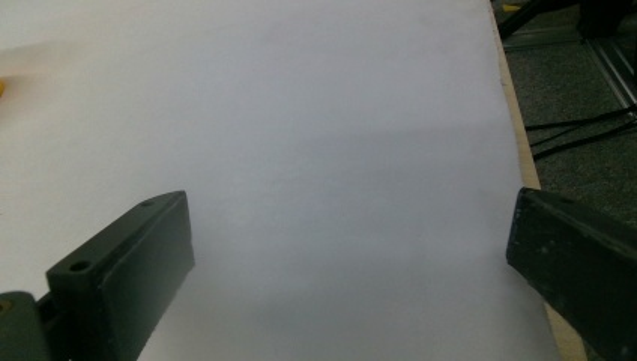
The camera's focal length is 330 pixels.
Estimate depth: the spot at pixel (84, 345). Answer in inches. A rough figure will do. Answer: ~2in.
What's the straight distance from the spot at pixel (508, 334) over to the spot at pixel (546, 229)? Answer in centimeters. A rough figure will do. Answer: ~4cm.
